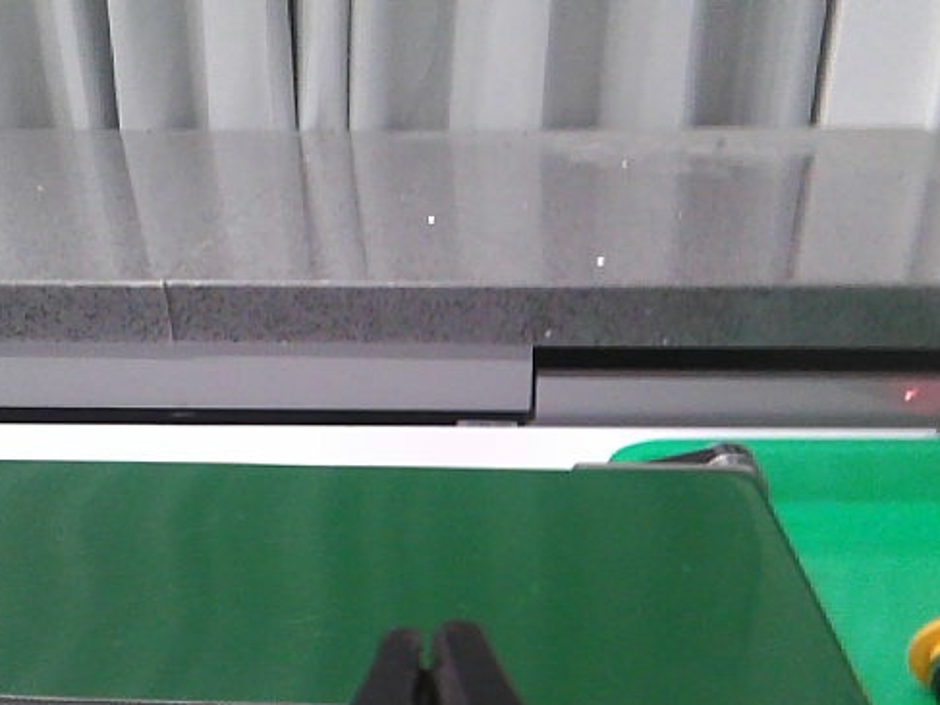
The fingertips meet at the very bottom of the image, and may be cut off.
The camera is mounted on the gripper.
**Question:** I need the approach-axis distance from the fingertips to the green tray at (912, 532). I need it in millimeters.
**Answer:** 342

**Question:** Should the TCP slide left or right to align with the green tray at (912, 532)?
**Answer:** right

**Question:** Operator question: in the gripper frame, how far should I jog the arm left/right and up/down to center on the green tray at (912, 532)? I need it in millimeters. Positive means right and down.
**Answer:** 239, 142

